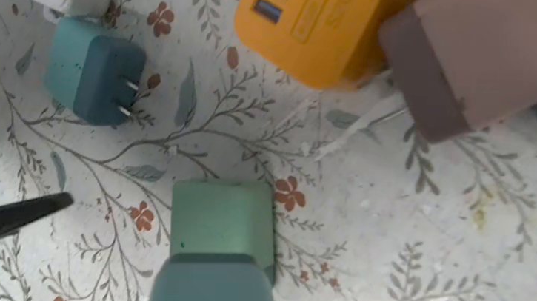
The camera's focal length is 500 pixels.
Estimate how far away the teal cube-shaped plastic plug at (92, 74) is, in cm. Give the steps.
Real span ≈ 4.2 cm
Opposite edges: (80, 118), (105, 31)
Span in the image = sqrt((105 - 80)^2 + (118 - 31)^2) = 91 px
Depth = focal length * real span / span in the image = 500 * 4.2 / 91 = 23.1 cm
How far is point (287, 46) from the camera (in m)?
0.178
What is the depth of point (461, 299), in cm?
17.4
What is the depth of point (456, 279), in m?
0.175
